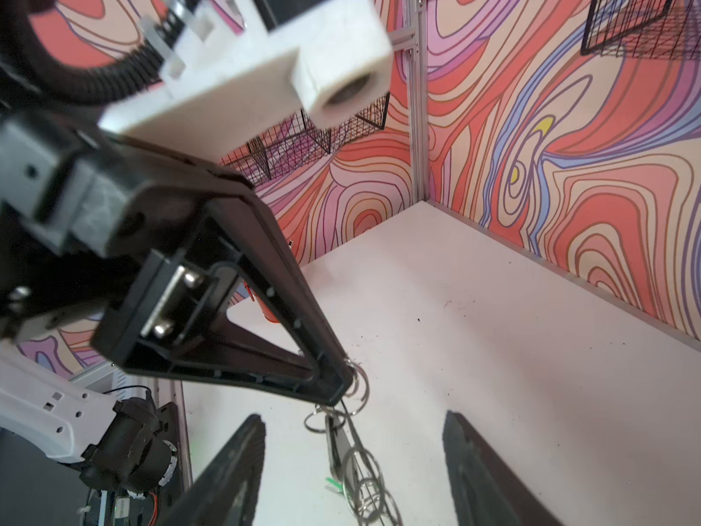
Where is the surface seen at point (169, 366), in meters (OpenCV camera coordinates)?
(-0.064, 0.034, 0.105)

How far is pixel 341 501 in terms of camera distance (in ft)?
1.246

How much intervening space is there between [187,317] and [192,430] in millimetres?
495

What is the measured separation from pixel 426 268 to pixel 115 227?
2.052 feet

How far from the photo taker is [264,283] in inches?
4.04

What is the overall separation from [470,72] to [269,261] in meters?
0.687

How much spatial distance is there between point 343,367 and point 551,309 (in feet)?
1.790

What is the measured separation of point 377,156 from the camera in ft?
2.518

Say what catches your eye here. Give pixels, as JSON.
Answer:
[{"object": "dark tag", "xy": [332, 439]}]

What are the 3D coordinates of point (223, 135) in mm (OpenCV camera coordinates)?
(-49, -46, 112)

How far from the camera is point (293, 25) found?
0.274 feet

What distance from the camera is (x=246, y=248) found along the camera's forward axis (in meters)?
0.096

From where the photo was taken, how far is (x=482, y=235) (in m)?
0.698

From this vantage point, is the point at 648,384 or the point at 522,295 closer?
the point at 648,384

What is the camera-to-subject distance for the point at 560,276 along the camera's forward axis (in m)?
0.571

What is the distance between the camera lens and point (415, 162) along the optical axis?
0.827 metres

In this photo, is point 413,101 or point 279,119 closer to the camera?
point 279,119

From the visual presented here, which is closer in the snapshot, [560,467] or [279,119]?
[279,119]
